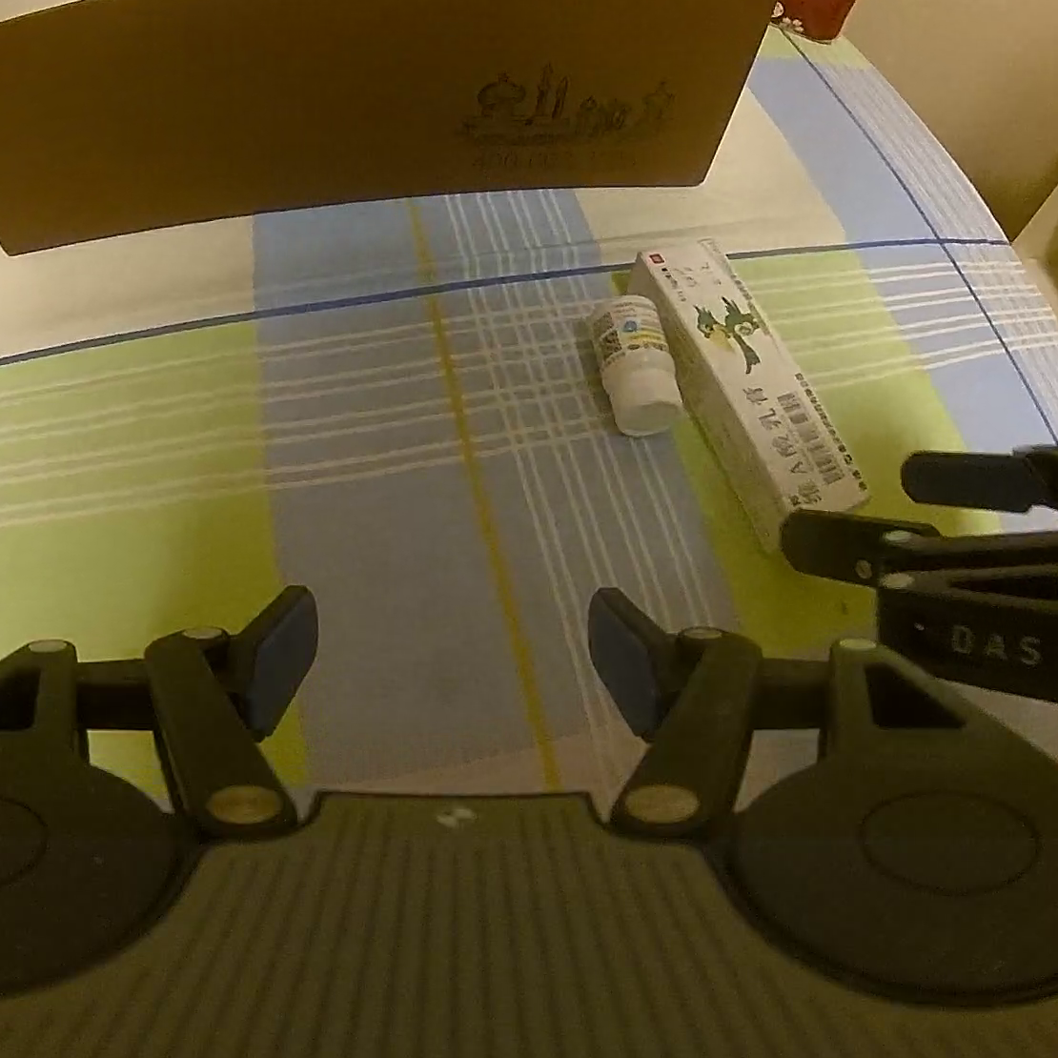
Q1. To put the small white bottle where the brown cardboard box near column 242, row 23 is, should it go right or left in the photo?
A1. left

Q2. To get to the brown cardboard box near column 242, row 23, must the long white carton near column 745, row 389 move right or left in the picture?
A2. left

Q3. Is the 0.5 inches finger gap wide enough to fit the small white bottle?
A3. nope

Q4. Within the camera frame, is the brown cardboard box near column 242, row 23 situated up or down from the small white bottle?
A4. up

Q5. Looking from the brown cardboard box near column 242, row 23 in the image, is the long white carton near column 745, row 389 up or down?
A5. down

